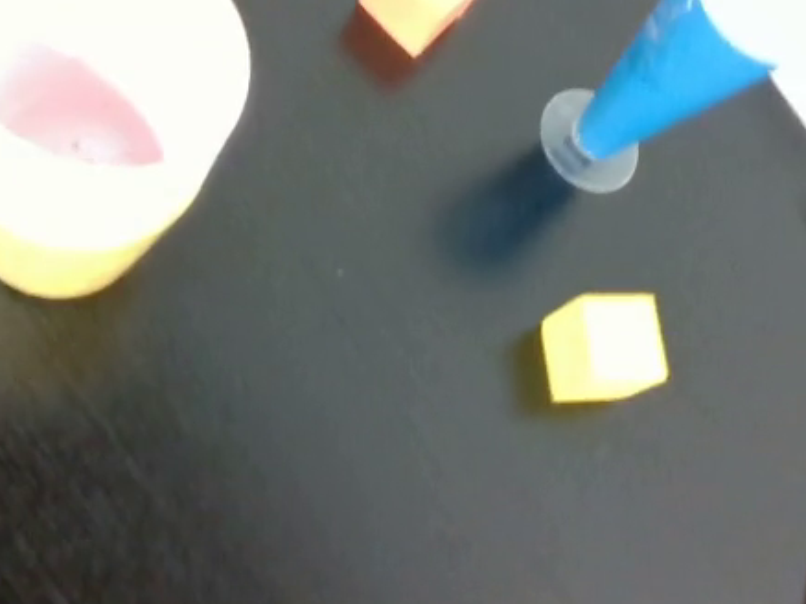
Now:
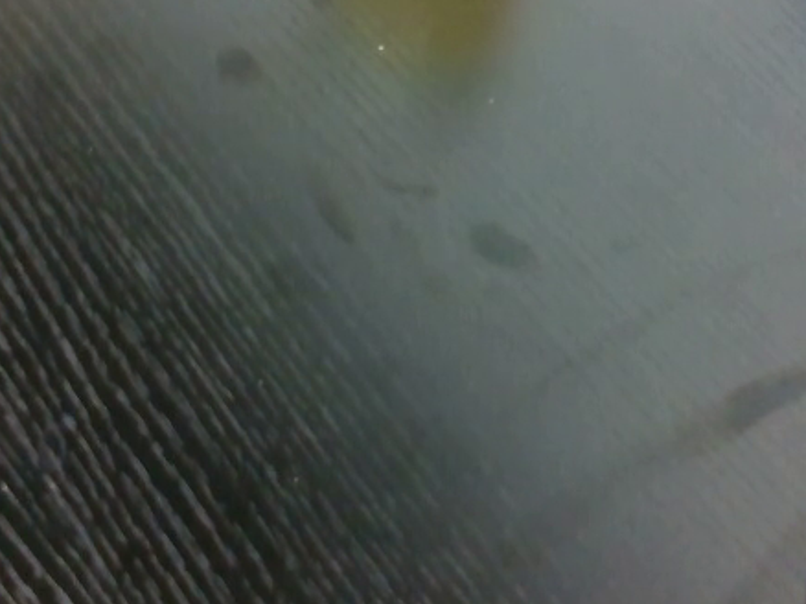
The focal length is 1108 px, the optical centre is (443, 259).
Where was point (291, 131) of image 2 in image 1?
out of view
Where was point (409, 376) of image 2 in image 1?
out of view
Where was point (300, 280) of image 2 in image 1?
out of view
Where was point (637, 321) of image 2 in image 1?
out of view
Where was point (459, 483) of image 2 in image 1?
out of view
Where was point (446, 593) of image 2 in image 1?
out of view
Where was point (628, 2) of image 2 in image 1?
[203, 442]
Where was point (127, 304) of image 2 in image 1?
out of view
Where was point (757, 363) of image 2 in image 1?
out of view
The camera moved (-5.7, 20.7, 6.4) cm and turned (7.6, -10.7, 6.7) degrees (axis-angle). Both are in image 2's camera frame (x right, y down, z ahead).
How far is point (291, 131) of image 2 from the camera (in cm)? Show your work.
Same point in image 1: out of view, so can't triangulate
Depth by eye: about 29.4 cm
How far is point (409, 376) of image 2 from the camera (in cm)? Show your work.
Same point in image 1: out of view, so can't triangulate
Depth by eye: about 26.7 cm
